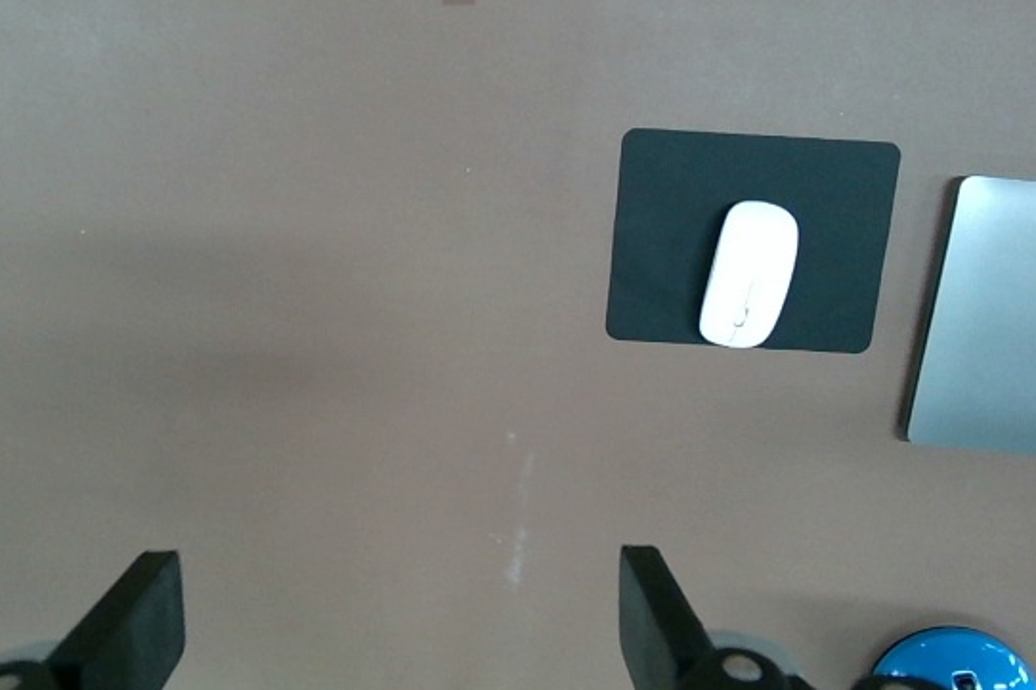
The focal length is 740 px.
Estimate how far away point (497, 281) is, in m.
0.575
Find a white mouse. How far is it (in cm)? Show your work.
Pixel: (757, 245)
Edge pixels: (733, 346), (769, 203)
Size in pixels = √((769 − 733)² + (346 − 203)²) = 147 px
Physical size ≈ 11.0 cm
Distance from the camera = focal length × physical size ÷ size in pixels = 740 × 11.0 ÷ 147 = 55.4 cm
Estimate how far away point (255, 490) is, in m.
0.614
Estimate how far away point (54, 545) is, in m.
0.630
